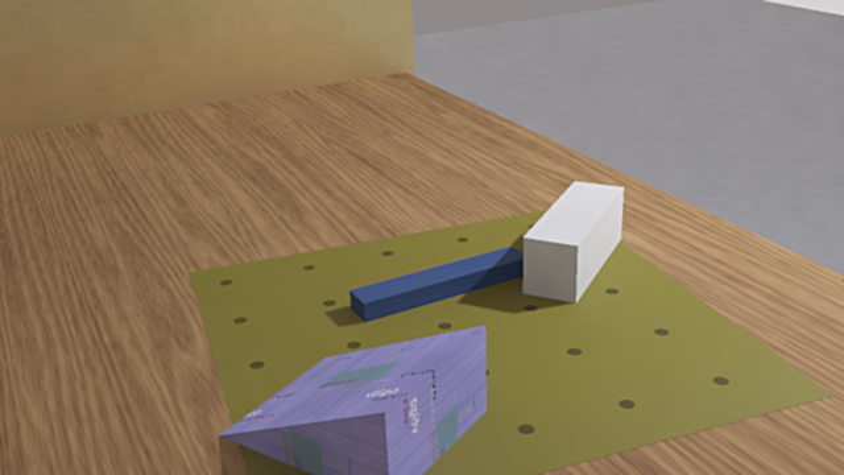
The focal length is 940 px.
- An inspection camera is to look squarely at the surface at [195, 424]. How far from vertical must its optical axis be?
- 0°
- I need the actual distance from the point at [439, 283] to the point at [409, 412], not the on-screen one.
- 18.6 centimetres
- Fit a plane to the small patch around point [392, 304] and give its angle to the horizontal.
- 89°
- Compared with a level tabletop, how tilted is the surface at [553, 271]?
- 90°
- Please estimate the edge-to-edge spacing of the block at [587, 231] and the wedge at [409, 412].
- 12.8 centimetres
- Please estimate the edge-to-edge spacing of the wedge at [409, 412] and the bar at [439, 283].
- 4.6 centimetres
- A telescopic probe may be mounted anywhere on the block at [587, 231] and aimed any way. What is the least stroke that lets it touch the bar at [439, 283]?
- 0.6 centimetres
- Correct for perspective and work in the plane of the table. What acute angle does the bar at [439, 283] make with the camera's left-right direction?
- 29°
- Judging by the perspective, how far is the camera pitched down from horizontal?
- 24°
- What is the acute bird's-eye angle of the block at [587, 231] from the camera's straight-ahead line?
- 27°
